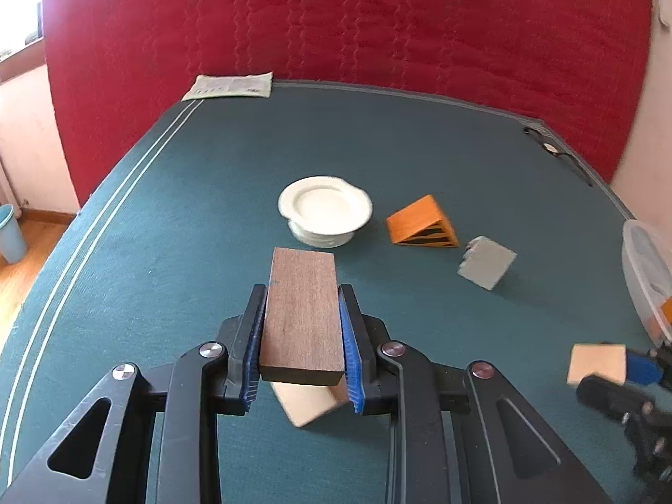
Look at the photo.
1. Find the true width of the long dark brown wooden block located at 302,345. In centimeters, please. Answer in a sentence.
A gripper closing on the long dark brown wooden block located at 302,345 needs an opening of about 2.7 cm.
